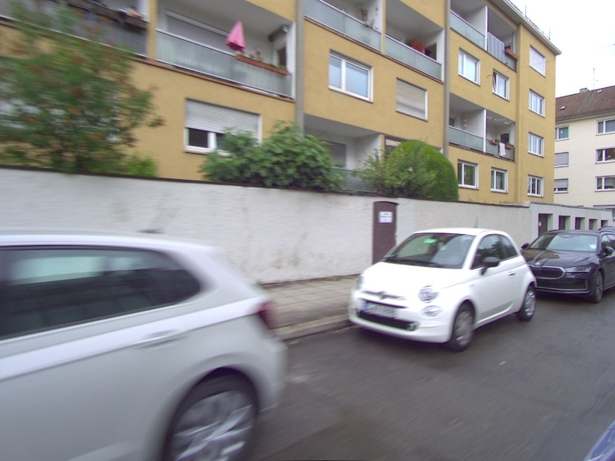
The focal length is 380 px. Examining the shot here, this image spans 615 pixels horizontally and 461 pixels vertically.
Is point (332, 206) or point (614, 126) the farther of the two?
point (614, 126)

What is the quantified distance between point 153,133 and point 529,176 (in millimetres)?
23979

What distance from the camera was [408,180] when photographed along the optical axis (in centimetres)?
1127

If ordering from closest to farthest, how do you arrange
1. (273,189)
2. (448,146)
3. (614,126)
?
(273,189) < (448,146) < (614,126)

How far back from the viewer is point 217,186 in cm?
739

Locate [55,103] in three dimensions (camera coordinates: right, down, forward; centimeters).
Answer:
(-332, -162, 518)

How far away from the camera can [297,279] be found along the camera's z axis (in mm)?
8625

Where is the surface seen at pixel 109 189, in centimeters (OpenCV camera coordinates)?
(-316, -64, 624)

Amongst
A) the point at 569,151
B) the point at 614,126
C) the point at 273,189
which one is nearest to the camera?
the point at 273,189

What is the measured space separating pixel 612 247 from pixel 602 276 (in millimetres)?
833

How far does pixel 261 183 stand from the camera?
7.97 meters

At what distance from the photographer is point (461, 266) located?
4.82 meters

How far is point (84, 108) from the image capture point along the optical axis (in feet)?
17.8

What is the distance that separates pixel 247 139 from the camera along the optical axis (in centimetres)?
798

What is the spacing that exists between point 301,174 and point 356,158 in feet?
27.7

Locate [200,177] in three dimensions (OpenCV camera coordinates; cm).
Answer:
(-196, -93, 708)

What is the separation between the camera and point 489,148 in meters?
21.7

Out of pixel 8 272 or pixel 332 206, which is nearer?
pixel 8 272

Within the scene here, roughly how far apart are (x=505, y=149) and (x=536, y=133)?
515 cm

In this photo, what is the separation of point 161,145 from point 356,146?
8936mm

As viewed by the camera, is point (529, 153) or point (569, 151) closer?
point (529, 153)

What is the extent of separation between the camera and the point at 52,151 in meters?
5.74

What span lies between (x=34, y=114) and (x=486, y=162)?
21.6 meters
